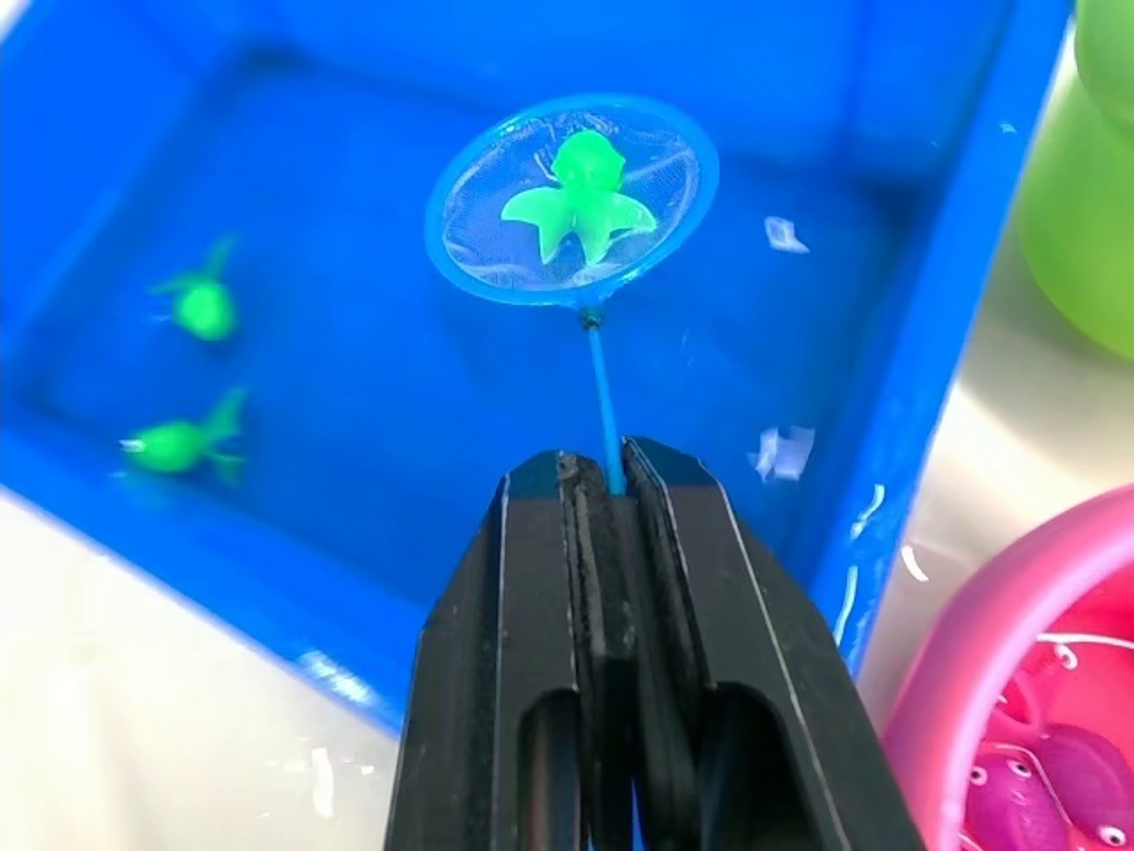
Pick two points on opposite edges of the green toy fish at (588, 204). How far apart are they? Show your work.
Real span ≈ 2.8 cm
Endpoints: (540, 251), (621, 174)
Span in pixels = √((621 - 540)² + (251 - 174)²) = 112 px
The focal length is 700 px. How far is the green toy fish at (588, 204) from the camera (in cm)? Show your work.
Distance = focal length × real span / span in pixels = 700 × 2.8 / 112 = 17.5 cm
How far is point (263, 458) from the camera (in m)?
0.22
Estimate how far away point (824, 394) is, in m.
0.19
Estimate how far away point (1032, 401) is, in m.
0.19
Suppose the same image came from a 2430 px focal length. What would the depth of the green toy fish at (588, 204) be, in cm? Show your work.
Distance = focal length × real span / span in pixels = 2430 × 2.8 / 112 = 60.8 cm
